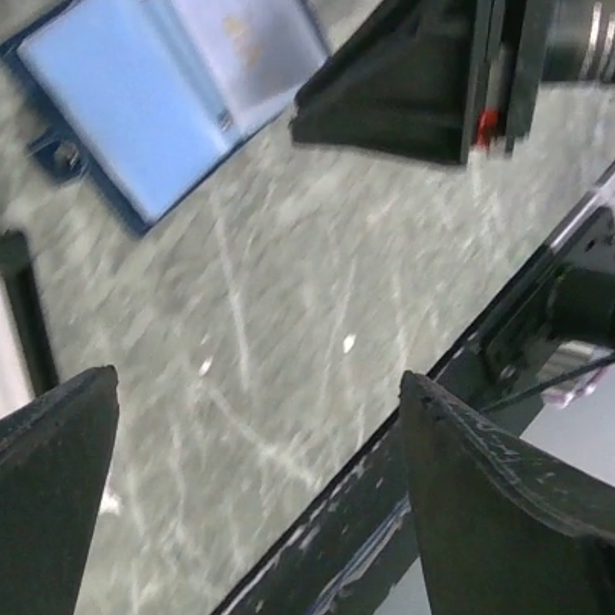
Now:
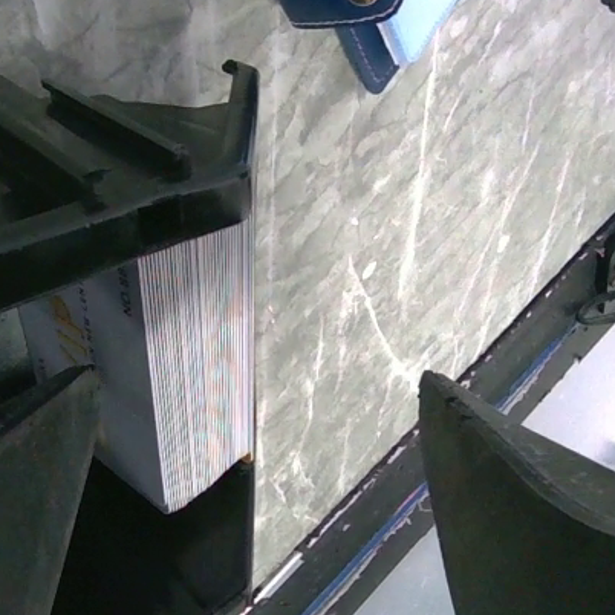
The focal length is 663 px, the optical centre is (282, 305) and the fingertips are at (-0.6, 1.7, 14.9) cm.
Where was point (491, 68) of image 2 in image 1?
[276, 213]
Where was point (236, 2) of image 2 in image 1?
[39, 195]
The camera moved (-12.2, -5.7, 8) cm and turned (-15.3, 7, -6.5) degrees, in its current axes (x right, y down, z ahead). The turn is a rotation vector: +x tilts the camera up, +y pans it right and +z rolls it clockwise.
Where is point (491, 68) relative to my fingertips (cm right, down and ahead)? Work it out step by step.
In image 1: (276, 213)
Lens distortion: small
Corrected for the turn = (276, 213) rotated by (15.3, -7, 6.5) degrees = (213, 14)
Parallax in x = 213 - 491 = -278 px
Pixels from centre = 213 - 282 = -69 px
Depth = (focal length * move right - pixels from centre * move ahead) / parallax = (663 * (-12.2) - (-69) * 8) / (-278) = (-8088.6 - (-552)) / (-278) = -7536.6 / (-278) = 27.1 cm
Right of the camera = (x - centre x) * depth / focal length = (491 - 282) * 27.1 / 663 = 8.5 cm
Down from the camera = (y - centre y) * depth / focal length = (68 - 305) * 27.1 / 663 = -9.7 cm
From the fingertips = (right, down, depth) - fingertips = (8.5, -9.7, 27.1) - (-0.6, 1.7, 14.9) = (9.1, -11.4, 12.2) cm
Between the fingers? no
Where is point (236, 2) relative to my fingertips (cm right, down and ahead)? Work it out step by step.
In image 1: (39, 195)
Lens distortion: small
Corrected for the turn = (39, 195) rotated by (15.3, -7, 6.5) degrees = (-59, -50)
Parallax in x = -59 - 236 = -295 px
Pixels from centre = -59 - 282 = -341 px
Depth = (focal length * move right - pixels from centre * move ahead) / parallax = (663 * (-12.2) - (-341) * 8) / (-295) = (-8088.6 - (-2728)) / (-295) = -5360.6 / (-295) = 18.2 cm
Right of the camera = (x - centre x) * depth / focal length = (236 - 282) * 18.2 / 663 = -1.3 cm
Down from the camera = (y - centre y) * depth / focal length = (2 - 305) * 18.2 / 663 = -8.3 cm
From the fingertips = (right, down, depth) - fingertips = (-1.3, -8.3, 18.2) - (-0.6, 1.7, 14.9) = (-0.7, -10.0, 3.3) cm
Between the fingers? no
